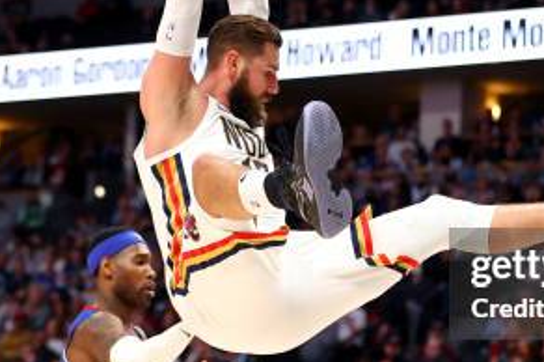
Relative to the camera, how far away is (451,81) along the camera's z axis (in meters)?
24.6

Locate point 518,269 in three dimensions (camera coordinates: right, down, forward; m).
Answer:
(2.21, 0.79, 14.87)

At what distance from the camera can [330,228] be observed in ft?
19.1

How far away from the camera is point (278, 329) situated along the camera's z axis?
6.46 meters

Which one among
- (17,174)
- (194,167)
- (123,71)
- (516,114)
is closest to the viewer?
(194,167)

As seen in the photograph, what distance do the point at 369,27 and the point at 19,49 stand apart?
9286mm

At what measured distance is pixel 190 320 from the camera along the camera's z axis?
6.62m

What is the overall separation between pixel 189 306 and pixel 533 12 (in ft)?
34.7

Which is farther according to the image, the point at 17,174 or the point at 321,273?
the point at 17,174

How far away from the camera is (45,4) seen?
29.4 m

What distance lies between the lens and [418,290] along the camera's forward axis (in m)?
17.5

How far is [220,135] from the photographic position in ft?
21.3

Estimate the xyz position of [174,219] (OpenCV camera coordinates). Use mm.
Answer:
(-383, 149, 6554)

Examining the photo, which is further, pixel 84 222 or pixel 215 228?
pixel 84 222

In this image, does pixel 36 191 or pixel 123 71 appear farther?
pixel 36 191

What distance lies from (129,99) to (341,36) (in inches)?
349

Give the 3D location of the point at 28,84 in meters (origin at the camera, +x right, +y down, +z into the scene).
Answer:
(-2.92, -1.16, 20.18)

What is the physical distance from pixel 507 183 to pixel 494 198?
0.37 meters

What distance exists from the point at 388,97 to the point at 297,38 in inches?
365

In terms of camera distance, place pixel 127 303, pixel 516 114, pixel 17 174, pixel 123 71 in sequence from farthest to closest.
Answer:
pixel 17 174 > pixel 516 114 > pixel 123 71 > pixel 127 303

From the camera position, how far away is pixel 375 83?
25.2 meters

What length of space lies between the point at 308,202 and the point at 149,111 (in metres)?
1.03

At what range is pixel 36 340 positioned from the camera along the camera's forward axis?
20.1 metres
